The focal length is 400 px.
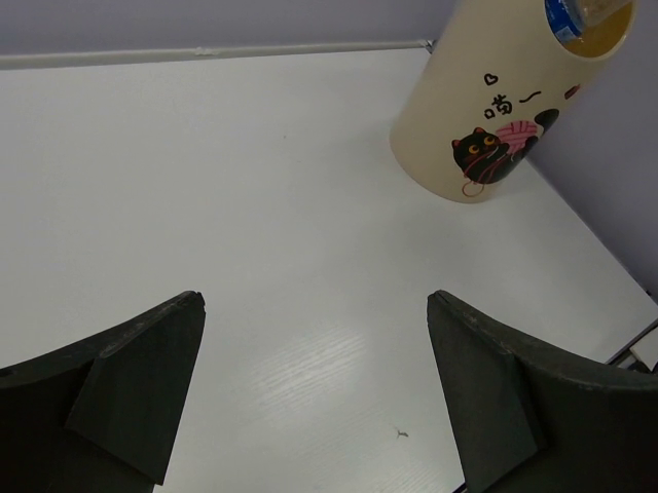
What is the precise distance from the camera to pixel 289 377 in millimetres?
419

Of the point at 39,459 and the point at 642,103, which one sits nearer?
the point at 39,459

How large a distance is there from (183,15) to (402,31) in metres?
0.462

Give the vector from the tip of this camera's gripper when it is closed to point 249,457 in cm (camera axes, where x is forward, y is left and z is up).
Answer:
(22.1, 7.1, -17.4)

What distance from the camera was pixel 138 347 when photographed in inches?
3.90

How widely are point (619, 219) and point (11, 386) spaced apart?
874 millimetres

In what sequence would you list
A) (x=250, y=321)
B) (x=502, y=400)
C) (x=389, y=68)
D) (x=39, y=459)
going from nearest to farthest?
(x=39, y=459) < (x=502, y=400) < (x=250, y=321) < (x=389, y=68)

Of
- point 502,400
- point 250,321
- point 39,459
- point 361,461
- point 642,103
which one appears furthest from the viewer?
point 642,103

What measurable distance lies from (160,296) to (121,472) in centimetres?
35.6

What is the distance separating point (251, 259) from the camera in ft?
1.565

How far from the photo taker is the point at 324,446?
1.295ft

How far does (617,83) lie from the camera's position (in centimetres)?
66.5

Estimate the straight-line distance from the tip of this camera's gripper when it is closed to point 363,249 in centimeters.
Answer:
38.8

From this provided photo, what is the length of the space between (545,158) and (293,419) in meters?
0.715

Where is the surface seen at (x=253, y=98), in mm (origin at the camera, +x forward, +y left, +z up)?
(628, 123, 242)

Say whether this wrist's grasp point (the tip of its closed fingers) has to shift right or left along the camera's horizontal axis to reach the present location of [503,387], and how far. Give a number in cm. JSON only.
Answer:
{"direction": "right", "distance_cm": 4.3}

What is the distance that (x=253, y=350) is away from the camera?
16.61 inches

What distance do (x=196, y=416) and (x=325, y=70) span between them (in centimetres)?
60.5

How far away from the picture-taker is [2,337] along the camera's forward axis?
14.19 inches

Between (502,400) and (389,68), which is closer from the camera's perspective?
(502,400)

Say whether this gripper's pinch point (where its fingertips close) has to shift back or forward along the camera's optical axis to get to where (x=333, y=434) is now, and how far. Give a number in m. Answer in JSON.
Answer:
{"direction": "forward", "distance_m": 0.253}

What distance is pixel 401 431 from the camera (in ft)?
1.391

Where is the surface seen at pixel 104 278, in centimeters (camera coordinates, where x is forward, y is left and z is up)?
(41.4, 23.6, -2.7)

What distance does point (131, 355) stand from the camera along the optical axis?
0.096 meters

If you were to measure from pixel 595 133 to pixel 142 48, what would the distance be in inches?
30.83

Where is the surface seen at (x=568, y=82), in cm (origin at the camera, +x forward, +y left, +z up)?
(46.2, -27.4, 19.7)
